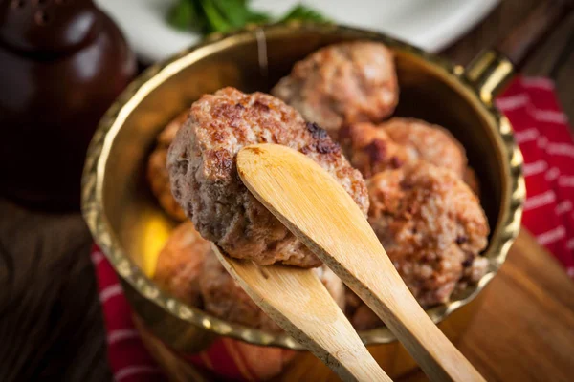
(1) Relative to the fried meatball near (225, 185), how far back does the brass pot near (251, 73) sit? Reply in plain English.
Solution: Around 13.9cm deeper.
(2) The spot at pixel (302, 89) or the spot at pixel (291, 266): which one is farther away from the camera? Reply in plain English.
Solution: The spot at pixel (302, 89) is more distant.
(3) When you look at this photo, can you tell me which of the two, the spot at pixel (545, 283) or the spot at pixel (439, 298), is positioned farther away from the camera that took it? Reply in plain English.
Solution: The spot at pixel (545, 283) is deeper.
